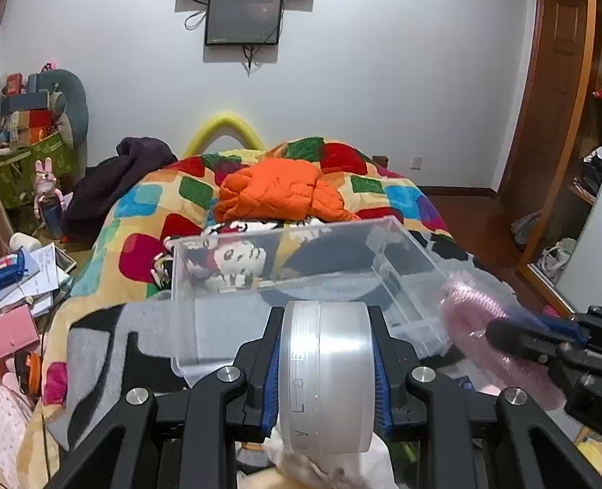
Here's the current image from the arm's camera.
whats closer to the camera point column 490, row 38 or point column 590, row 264 Point column 590, row 264.
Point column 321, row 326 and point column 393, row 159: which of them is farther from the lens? Point column 393, row 159.
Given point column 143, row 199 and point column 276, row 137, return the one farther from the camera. Point column 276, row 137.
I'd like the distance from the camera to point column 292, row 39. ~1.45 m.
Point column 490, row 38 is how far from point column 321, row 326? ~2.46 m.
